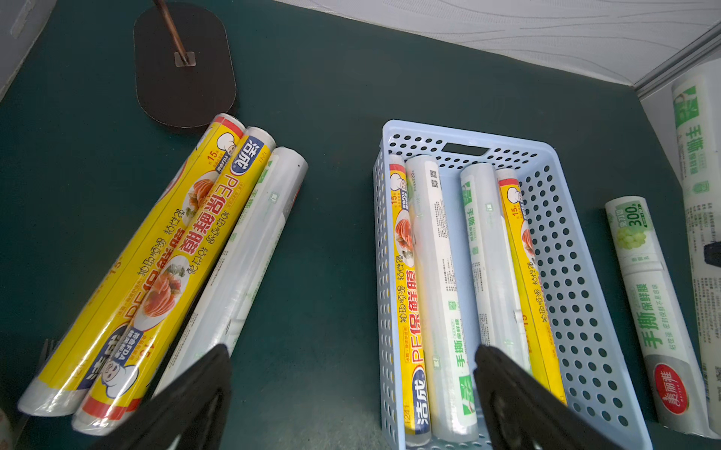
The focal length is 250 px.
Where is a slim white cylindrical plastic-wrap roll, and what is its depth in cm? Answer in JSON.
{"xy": [454, 422], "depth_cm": 24.5}
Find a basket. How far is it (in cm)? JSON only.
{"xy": [597, 380], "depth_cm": 28.4}
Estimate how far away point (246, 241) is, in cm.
26.4
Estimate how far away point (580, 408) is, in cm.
29.4
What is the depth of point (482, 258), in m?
0.323
